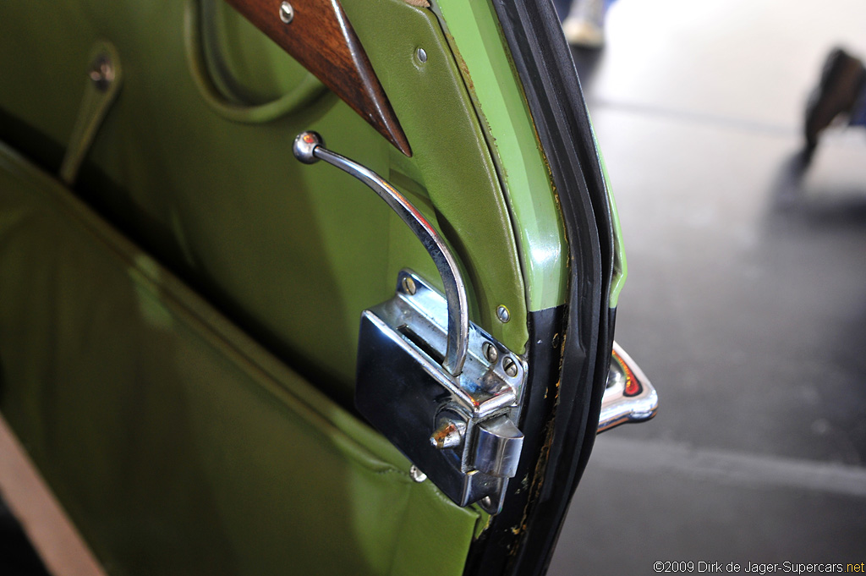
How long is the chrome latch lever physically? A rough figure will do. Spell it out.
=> nineteen centimetres
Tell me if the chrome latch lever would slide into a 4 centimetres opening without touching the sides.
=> no
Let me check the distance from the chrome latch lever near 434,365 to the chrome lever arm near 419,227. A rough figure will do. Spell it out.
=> six centimetres
